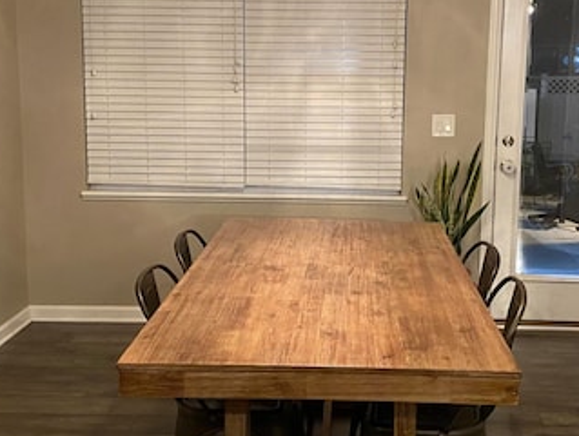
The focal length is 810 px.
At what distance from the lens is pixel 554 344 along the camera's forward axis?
431 cm

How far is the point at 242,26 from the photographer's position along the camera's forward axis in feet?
14.4

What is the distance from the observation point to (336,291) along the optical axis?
2.54 metres

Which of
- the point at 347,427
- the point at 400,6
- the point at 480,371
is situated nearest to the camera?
the point at 480,371

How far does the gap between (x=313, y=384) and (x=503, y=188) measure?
2818 millimetres

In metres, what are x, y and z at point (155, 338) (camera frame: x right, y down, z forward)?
(-0.34, 0.31, 2.08)

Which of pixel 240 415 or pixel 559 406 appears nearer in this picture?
pixel 240 415

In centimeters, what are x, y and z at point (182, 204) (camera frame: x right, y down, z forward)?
(-60, -8, 457)

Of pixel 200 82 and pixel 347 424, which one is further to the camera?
pixel 200 82

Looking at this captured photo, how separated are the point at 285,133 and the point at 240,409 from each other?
2528 mm

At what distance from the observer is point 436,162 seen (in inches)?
174

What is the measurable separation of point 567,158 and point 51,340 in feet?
9.70

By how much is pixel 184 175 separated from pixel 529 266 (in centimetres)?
201

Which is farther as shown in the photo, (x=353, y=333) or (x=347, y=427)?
(x=347, y=427)

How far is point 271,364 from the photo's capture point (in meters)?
1.93

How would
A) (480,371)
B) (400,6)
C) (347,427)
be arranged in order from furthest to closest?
(400,6) > (347,427) > (480,371)

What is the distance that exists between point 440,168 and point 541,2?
1.03 meters

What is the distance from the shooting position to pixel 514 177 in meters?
4.42

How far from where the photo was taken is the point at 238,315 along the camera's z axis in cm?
229

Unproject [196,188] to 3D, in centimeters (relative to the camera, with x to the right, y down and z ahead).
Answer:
(-52, -17, 457)

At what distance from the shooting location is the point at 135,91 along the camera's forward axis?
4499mm

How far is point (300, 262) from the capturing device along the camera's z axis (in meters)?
2.92

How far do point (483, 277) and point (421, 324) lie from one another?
0.97 meters
